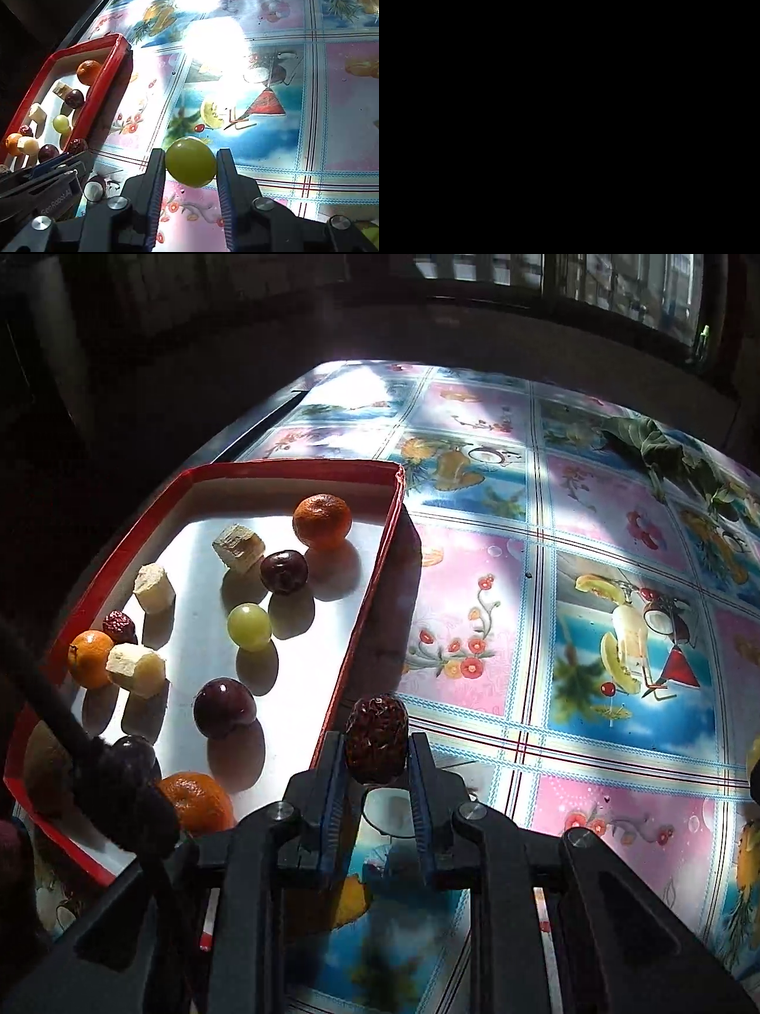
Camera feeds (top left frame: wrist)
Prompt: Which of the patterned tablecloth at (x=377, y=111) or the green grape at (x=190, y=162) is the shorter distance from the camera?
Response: The green grape.

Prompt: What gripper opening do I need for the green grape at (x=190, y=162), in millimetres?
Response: 23 mm.

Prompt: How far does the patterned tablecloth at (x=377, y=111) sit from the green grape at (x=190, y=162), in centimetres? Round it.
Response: 15 cm.

